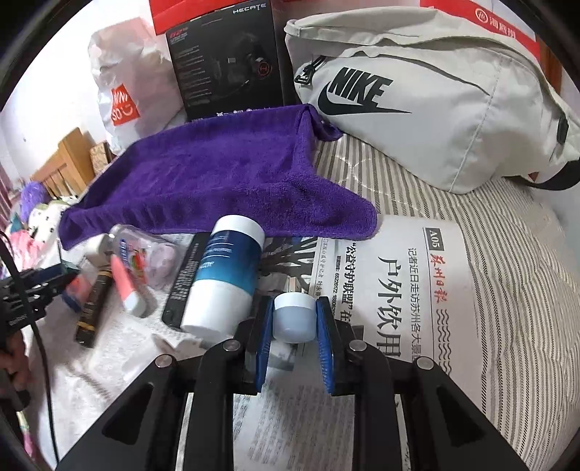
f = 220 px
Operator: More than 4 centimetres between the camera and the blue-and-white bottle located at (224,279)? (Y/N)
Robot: Y.
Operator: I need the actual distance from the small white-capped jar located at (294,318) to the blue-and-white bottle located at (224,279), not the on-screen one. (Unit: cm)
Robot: 4.0 centimetres.
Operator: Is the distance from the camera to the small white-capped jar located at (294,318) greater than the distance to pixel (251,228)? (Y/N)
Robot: N.
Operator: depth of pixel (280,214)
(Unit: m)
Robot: 0.159 metres.
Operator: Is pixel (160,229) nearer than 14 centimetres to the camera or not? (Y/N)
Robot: N.
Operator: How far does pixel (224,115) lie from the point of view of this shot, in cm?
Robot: 28.9 centimetres.
